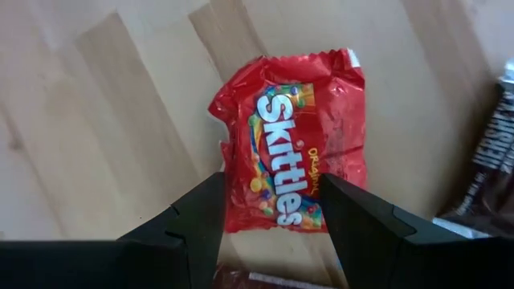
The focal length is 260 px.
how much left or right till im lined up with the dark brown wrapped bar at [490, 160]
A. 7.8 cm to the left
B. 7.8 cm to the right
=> B
